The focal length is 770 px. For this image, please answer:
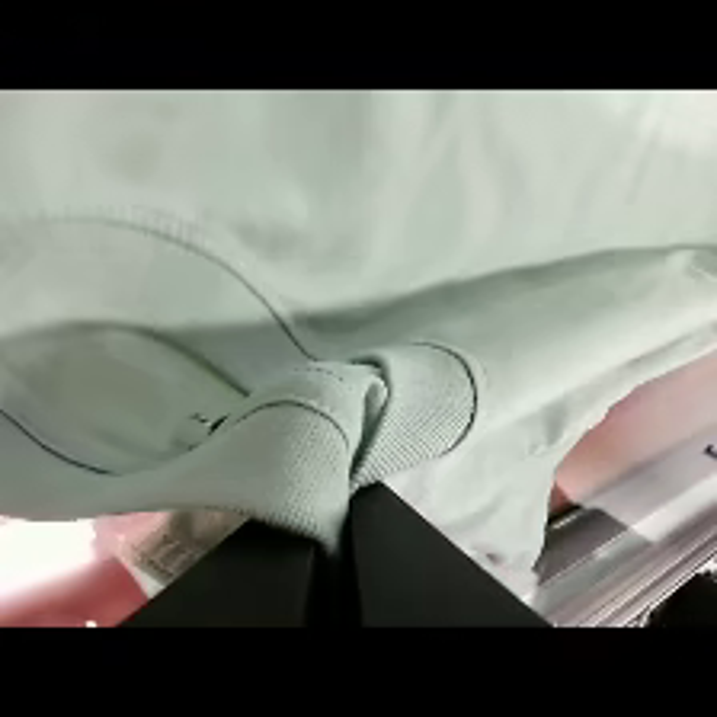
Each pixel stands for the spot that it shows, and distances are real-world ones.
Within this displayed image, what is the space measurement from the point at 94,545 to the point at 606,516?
0.400 metres

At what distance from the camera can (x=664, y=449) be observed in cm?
58.8

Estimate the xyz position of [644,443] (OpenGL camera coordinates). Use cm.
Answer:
(22.5, -5.2, -55.7)

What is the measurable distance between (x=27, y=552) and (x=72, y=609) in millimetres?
36

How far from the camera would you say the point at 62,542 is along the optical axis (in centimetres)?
25.5

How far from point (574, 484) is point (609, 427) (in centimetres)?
4.5

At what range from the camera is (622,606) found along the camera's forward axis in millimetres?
616

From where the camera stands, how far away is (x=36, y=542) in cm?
25.0

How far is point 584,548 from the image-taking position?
0.528 meters

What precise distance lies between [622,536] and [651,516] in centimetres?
4.4

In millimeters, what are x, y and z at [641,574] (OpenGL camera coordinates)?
(257, -170, -642)

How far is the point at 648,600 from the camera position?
0.630 m

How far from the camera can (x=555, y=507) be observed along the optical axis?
1.672 ft

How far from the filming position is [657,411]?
54.1cm

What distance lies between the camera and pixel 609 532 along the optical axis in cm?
54.8

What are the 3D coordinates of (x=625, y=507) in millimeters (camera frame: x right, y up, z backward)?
(214, -100, -564)

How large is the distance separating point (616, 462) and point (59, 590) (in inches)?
15.80

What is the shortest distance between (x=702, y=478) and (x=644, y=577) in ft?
0.314
